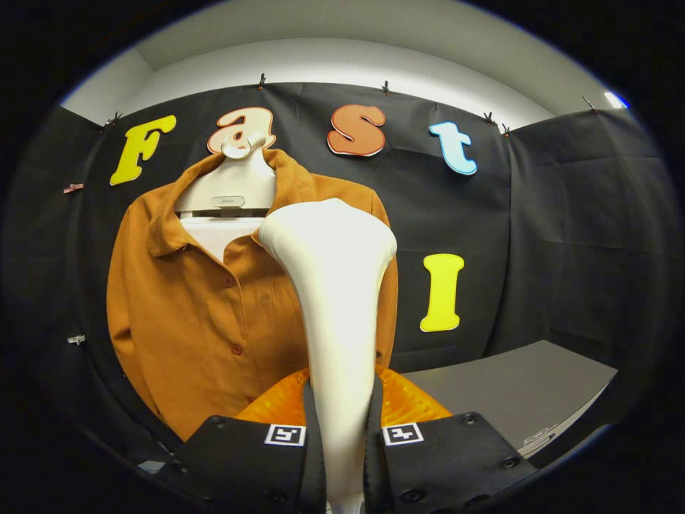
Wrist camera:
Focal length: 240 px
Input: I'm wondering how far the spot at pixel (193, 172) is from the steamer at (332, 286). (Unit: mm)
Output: 290mm
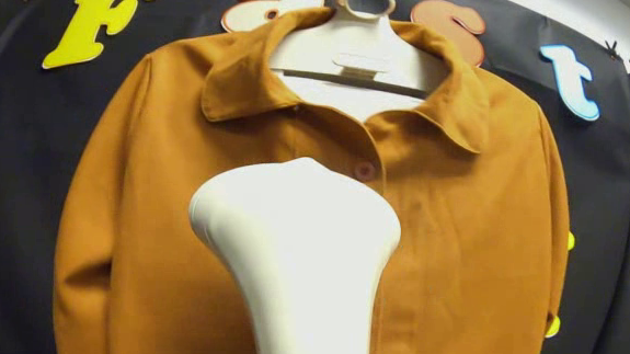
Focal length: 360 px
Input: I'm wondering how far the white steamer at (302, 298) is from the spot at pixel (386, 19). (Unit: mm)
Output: 341mm
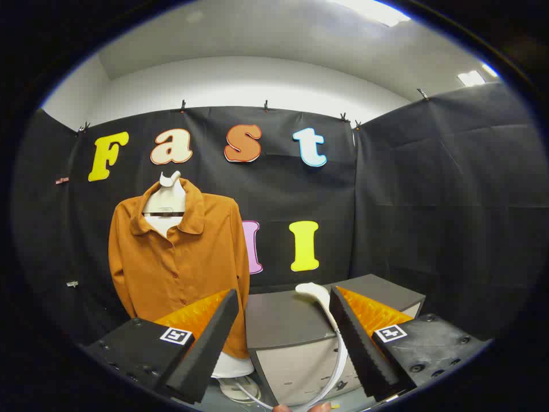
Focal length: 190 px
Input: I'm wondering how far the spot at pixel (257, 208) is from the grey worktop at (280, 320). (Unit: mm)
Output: 637mm
